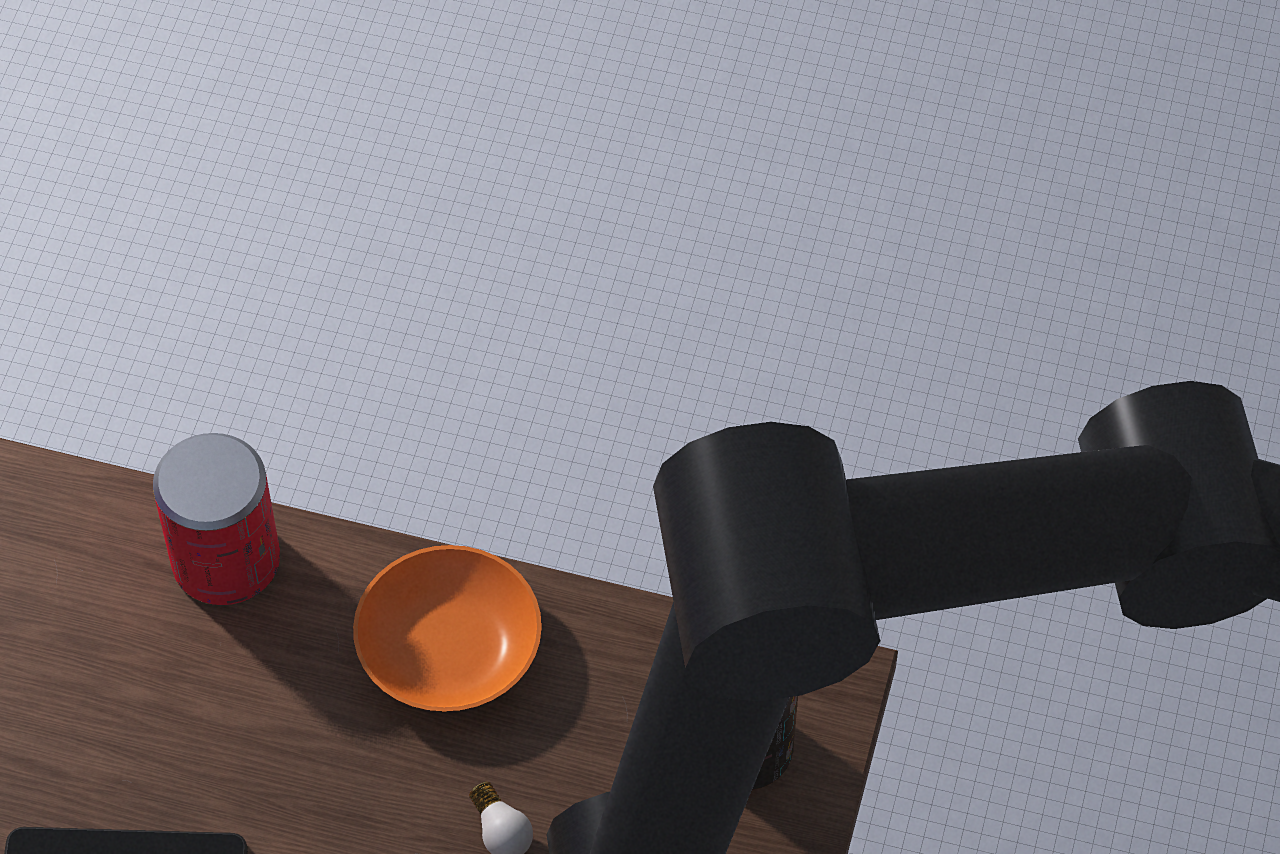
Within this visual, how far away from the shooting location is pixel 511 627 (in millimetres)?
2276

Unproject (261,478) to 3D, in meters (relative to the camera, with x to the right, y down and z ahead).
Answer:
(-0.247, 0.034, 2.221)

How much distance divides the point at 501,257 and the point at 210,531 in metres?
1.265

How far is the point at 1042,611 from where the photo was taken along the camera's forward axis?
3.227 meters

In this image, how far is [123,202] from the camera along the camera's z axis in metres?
3.475

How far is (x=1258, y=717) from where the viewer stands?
3.168 metres

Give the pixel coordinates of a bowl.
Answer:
[447,628]

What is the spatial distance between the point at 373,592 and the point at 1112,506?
600 millimetres

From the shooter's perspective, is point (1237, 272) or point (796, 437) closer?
point (796, 437)

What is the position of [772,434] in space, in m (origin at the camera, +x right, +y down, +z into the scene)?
(0.067, 0.004, 1.722)

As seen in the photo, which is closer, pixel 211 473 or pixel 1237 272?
pixel 211 473

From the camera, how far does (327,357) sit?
11.077 ft

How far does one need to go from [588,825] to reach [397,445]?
4.255 ft

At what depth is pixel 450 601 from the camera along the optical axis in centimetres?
229.2

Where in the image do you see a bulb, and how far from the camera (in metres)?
(501, 822), 2.176 metres

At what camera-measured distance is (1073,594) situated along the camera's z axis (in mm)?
3236

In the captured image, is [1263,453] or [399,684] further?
[1263,453]

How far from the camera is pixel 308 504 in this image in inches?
129.44

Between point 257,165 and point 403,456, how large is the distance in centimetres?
38.6
